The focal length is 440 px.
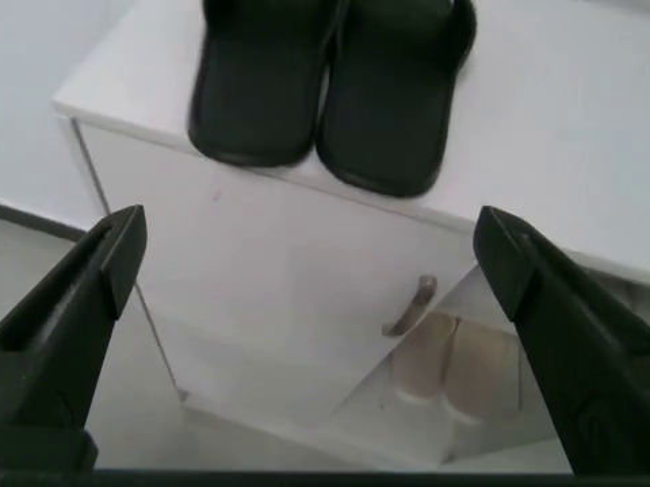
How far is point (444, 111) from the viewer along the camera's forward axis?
0.882ft

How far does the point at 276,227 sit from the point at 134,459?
729 millimetres

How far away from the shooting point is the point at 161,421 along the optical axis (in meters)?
0.839

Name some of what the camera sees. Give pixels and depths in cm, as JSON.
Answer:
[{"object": "door handle", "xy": [412, 309], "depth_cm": 35.1}]

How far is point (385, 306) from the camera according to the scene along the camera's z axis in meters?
0.358

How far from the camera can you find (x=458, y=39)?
0.287m

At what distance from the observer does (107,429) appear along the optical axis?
0.818 m

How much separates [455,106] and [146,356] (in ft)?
2.681

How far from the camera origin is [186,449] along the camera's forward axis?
0.812 m

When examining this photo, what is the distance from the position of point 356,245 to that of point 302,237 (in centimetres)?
3.7

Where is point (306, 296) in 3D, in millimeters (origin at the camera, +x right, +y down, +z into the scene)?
(-16, 46, 377)

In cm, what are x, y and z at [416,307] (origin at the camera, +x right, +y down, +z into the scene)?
(6.9, 4.9, 34.7)

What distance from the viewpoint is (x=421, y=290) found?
1.059 ft

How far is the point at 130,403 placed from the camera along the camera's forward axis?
2.779ft
